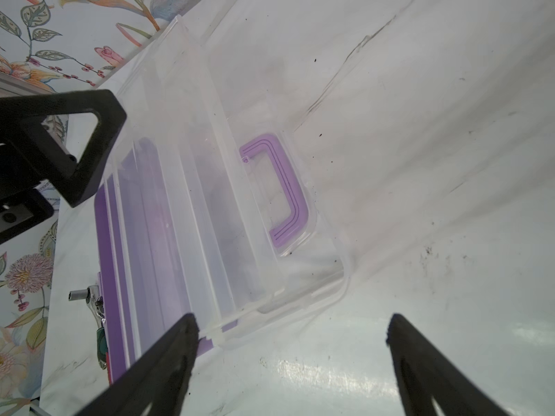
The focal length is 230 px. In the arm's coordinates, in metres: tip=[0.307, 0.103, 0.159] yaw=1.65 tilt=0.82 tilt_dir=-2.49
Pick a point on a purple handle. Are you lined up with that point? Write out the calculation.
Purple handle: at (291, 191)
Where the gripper would land if it went straight down: (365, 281)
Offset right in the image ≈ -0.077 m
Offset up in the image ≈ 0.089 m
Image right, in the arm's axes = (cos(yaw), sin(yaw)) = (cos(1.65), sin(1.65)) = (-0.079, 0.997)
Image up, in the arm's axes = (-sin(yaw), cos(yaw)) = (-0.997, -0.079)
Move = offset right × image right + offset up × image up = -0.077 × (-0.079, 0.997) + 0.089 × (-0.997, -0.079) = (-0.083, -0.084) m
New position = tip + move = (0.307, 0.103) + (-0.083, -0.084) = (0.224, 0.019) m
Length of the move = √((-0.083)² + (-0.084)²) = 0.118 m
Lined up (within 0.02 m)? 0.118 ≥ 0.02, so no
